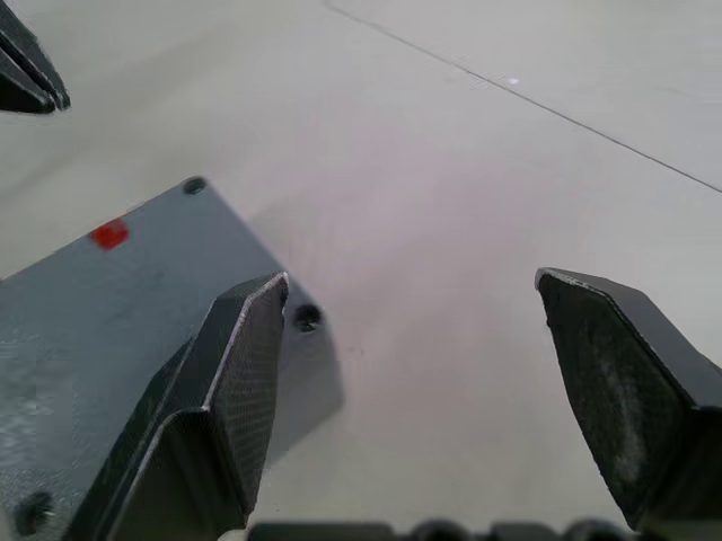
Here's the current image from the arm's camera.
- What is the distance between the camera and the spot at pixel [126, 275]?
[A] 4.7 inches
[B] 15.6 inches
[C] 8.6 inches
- [A] 4.7 inches
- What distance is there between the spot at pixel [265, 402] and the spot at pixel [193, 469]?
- 0.8 inches
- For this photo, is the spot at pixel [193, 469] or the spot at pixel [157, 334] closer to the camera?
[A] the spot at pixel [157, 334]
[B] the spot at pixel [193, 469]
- [B] the spot at pixel [193, 469]
